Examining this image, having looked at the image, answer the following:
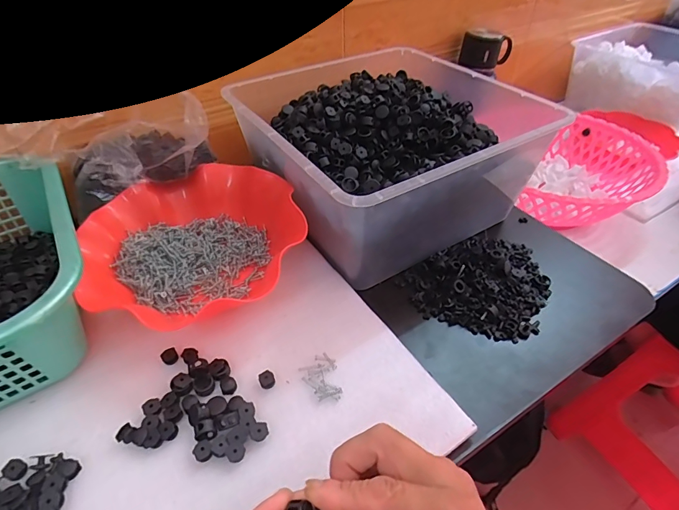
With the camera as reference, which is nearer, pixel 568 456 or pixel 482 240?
pixel 482 240

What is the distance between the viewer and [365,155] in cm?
46.8

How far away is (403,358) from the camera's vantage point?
1.171 ft

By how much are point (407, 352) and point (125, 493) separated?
9.50 inches

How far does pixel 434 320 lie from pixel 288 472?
0.647 feet

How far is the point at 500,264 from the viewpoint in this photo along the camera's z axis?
43.1 cm

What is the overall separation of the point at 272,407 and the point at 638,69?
3.068 ft

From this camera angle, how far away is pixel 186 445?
308 millimetres

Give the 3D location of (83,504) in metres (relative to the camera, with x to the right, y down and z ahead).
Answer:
(-0.180, 0.175, 0.281)

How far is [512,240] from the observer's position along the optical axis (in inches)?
18.98

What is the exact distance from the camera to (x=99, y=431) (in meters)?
0.32

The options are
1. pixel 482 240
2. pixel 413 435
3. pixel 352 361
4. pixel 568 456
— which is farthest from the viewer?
pixel 568 456

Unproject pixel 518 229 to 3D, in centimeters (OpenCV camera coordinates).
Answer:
(22.5, -3.2, 50.1)

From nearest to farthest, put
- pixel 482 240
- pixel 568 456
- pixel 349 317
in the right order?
pixel 349 317
pixel 482 240
pixel 568 456

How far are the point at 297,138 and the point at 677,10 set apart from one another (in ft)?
3.42

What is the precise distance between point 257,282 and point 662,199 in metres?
0.69

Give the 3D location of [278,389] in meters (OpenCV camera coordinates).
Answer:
(-0.052, 0.115, 0.341)

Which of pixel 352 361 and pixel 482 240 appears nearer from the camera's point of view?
pixel 352 361

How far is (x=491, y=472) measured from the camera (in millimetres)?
788

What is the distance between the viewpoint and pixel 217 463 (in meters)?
0.30

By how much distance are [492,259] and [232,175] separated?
12.35 inches

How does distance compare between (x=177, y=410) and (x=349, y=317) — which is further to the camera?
(x=349, y=317)

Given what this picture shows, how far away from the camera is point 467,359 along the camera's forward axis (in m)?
0.37
